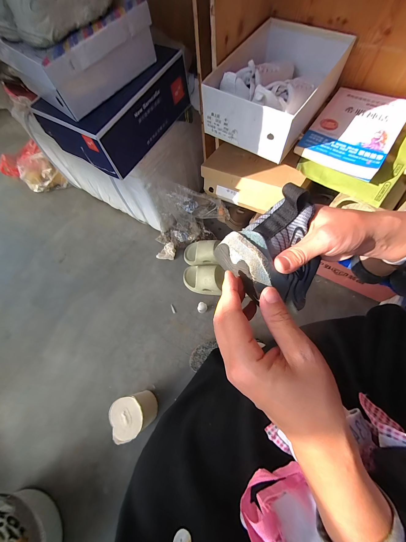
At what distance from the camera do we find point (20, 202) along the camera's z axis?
968 millimetres

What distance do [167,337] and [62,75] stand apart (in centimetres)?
67.3

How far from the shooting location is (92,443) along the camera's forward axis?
1.997ft

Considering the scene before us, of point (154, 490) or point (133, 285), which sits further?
point (133, 285)

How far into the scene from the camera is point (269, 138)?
431 millimetres

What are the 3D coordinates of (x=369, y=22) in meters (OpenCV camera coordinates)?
(0.336, -0.503, 0.429)

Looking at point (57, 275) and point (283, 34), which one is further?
point (57, 275)

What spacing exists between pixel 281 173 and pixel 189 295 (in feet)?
1.560

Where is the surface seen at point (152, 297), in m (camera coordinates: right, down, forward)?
(-0.186, 0.096, 0.774)

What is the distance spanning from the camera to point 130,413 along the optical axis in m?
0.513

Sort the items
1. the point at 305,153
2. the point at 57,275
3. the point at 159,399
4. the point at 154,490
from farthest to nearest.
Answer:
the point at 57,275
the point at 159,399
the point at 305,153
the point at 154,490

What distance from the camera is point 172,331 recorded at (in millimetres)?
717

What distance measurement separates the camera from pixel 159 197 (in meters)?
0.655

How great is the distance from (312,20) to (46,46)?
0.536 meters

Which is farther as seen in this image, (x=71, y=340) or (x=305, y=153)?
(x=71, y=340)

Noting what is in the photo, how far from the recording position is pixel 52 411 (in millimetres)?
656

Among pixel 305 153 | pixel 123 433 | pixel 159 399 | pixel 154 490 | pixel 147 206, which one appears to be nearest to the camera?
pixel 154 490

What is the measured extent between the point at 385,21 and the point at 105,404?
3.752ft

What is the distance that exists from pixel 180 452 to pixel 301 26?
840 millimetres

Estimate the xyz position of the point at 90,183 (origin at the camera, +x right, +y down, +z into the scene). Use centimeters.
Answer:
(-45.5, -35.3, 85.8)

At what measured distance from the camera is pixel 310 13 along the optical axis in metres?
0.439

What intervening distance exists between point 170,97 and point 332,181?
443mm

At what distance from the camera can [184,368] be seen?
2.223 feet
